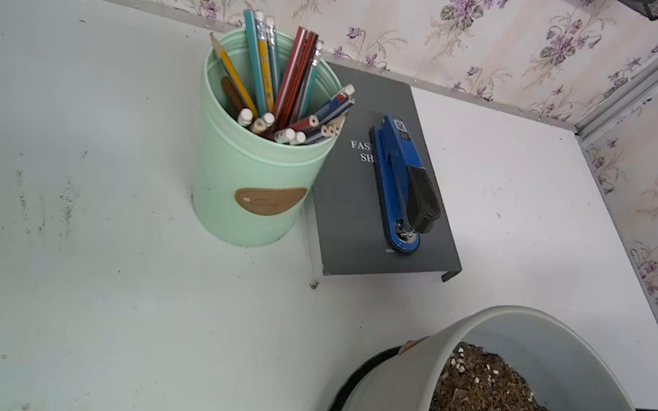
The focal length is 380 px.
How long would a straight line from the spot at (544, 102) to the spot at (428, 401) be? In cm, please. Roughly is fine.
72

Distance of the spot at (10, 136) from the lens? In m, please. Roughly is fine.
0.37

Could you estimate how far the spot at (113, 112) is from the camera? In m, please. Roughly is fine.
0.41

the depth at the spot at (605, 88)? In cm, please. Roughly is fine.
71

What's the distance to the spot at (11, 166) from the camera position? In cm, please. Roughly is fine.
36

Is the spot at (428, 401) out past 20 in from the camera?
Nope.

